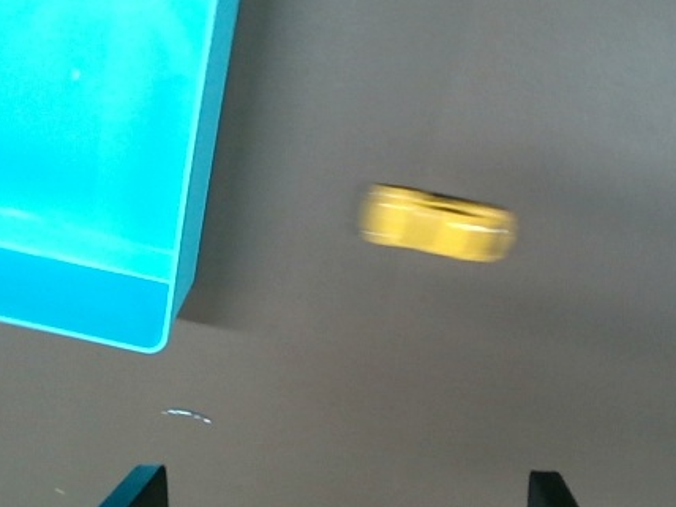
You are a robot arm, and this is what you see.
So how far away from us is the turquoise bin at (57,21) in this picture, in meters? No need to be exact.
0.45
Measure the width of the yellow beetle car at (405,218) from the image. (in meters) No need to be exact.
0.05
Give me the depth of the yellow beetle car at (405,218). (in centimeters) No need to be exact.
50
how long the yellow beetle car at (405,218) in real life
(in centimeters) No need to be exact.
13
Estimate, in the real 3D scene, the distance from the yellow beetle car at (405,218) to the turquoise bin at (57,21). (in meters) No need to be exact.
0.30
